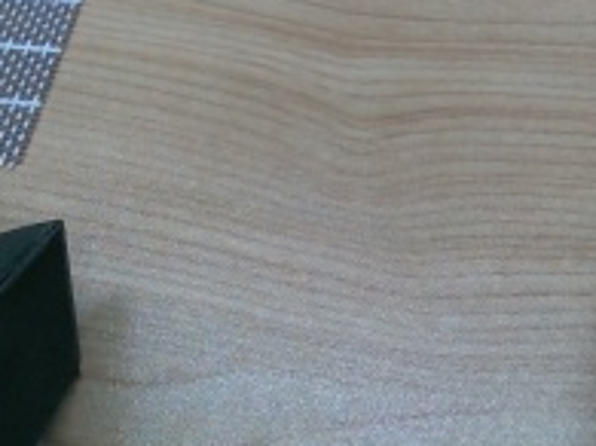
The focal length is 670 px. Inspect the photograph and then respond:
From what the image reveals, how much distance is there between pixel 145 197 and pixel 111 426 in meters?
0.037

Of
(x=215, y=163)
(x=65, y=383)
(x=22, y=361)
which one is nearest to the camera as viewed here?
(x=22, y=361)

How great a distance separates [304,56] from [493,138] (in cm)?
3.8

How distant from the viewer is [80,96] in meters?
0.122

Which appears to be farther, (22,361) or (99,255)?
(99,255)

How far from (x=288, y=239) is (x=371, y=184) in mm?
17

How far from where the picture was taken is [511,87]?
0.121m

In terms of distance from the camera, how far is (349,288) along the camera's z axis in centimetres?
10.5

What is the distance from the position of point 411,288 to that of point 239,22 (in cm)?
6.2

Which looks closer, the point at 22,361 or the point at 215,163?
the point at 22,361

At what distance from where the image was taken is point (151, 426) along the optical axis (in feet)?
0.317

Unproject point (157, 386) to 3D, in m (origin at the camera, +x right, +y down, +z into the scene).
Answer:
(-0.021, 0.024, 0.099)

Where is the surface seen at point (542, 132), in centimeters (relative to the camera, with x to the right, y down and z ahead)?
(4.4, -1.6, 11.7)

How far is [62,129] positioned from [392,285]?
0.065 metres

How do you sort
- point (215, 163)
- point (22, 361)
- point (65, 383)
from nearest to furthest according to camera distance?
point (22, 361), point (65, 383), point (215, 163)

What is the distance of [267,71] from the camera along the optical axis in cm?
12.4

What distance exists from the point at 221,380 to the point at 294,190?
0.034m

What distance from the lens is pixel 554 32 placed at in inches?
4.99

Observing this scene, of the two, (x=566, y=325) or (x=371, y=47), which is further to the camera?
(x=371, y=47)

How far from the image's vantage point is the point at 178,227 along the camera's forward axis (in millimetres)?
110

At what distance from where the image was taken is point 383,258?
0.351 ft

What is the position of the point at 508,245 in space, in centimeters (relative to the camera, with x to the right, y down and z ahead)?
(3.4, 0.4, 10.8)

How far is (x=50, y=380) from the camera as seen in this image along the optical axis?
80 mm
